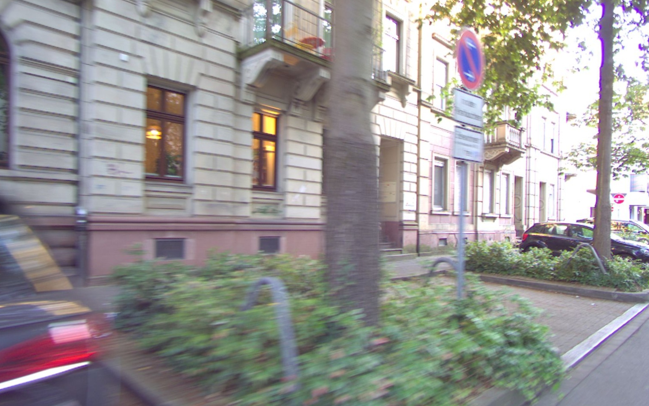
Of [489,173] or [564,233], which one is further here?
[489,173]

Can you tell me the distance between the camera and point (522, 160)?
71.6ft

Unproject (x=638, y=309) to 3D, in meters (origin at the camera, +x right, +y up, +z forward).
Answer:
(5.39, -1.78, 7.63)

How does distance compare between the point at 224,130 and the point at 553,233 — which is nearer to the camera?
the point at 224,130

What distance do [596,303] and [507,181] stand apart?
13508mm

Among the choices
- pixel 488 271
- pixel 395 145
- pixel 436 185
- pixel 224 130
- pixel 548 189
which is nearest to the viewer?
pixel 224 130

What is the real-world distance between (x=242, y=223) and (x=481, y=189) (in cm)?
1213

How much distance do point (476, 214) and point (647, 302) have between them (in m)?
9.70

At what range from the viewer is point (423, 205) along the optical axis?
1458 cm

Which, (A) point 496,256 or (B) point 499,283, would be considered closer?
(B) point 499,283

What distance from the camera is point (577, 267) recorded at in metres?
9.79

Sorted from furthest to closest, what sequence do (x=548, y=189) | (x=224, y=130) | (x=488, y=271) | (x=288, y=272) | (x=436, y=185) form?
(x=548, y=189) > (x=436, y=185) > (x=488, y=271) > (x=224, y=130) > (x=288, y=272)

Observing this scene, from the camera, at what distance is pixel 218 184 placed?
8.81m

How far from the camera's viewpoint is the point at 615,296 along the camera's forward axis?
870cm

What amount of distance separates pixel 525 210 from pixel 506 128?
21.2ft

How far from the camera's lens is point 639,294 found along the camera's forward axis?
28.1ft

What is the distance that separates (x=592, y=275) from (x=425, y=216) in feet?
19.5

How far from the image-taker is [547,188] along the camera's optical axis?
24956mm

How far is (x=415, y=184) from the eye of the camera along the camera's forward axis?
14395 millimetres

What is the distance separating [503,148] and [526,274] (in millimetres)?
8468

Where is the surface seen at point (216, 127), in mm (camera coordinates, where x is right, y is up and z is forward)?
(-2274, 1524, 8797)

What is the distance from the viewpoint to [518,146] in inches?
709

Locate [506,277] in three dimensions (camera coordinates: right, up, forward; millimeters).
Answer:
(4326, -1735, 10417)
